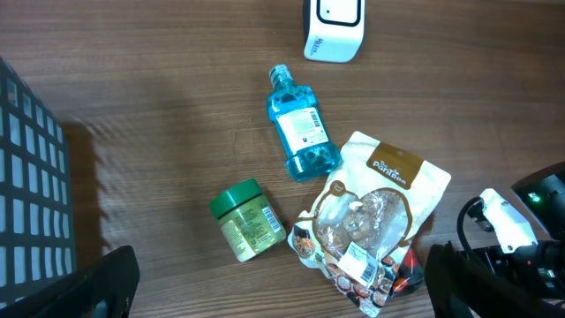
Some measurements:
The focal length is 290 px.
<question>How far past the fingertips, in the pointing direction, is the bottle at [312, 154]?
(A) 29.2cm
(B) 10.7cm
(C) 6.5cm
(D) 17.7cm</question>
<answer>A</answer>
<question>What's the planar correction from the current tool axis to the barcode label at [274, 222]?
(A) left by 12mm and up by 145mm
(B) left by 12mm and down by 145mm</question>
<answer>B</answer>
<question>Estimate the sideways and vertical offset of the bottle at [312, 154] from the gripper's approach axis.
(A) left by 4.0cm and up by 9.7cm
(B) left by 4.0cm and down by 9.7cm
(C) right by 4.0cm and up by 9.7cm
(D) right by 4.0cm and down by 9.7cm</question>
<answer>D</answer>
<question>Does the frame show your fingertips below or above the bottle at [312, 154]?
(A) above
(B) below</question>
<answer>B</answer>
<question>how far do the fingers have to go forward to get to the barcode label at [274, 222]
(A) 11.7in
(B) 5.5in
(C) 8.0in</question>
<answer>C</answer>
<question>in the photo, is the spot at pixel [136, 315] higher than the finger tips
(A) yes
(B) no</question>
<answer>B</answer>
